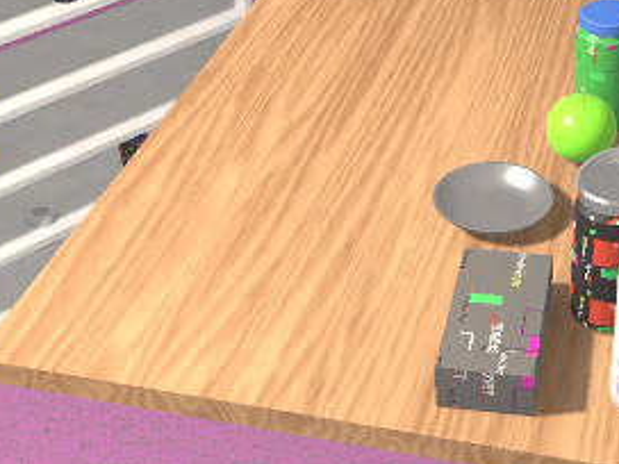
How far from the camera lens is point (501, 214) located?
4.122 ft

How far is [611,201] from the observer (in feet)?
3.381

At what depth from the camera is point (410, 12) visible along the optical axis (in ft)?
5.292

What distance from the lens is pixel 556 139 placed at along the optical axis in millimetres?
1297

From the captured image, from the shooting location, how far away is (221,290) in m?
1.206

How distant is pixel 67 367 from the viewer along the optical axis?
1141mm

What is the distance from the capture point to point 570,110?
50.72 inches

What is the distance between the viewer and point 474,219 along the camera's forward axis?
1.254 m

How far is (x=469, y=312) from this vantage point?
1.083 m
